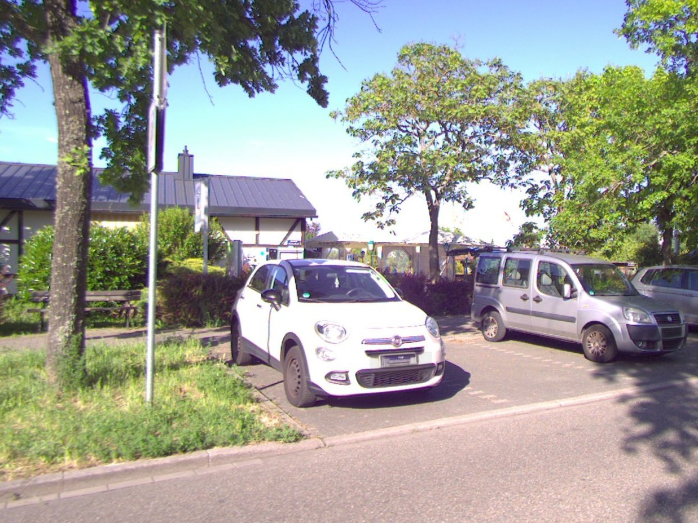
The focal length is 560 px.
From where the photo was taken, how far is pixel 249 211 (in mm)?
19237

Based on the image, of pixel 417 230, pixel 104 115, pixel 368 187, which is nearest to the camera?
pixel 104 115

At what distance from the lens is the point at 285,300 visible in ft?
21.6

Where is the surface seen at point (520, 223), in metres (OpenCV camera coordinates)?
(6.86, -1.45, 21.68)

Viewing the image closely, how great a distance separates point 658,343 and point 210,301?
8736mm

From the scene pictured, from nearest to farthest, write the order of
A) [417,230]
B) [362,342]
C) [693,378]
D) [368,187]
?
[362,342] → [693,378] → [368,187] → [417,230]

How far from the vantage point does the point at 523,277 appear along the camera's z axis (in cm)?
1135

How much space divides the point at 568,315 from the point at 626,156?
5675 mm

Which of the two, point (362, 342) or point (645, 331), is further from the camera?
point (645, 331)

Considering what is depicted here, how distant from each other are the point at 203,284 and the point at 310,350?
7005 millimetres

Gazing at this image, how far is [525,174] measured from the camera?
18.7 meters

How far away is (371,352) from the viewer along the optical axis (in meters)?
5.91

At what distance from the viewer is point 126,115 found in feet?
28.0

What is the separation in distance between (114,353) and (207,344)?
1.43 meters

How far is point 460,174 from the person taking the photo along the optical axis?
19.6m

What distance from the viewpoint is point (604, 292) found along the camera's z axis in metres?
9.14

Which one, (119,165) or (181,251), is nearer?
(119,165)

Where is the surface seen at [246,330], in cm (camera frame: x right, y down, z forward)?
(-137, 89, 764)

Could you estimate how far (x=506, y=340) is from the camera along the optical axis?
10621 millimetres

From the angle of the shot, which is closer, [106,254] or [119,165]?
[119,165]

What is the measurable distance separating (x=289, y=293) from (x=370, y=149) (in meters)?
14.2

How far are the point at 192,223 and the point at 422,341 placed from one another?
9278 millimetres

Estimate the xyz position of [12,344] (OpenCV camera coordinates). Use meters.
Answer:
(-5.52, 1.30, 9.61)
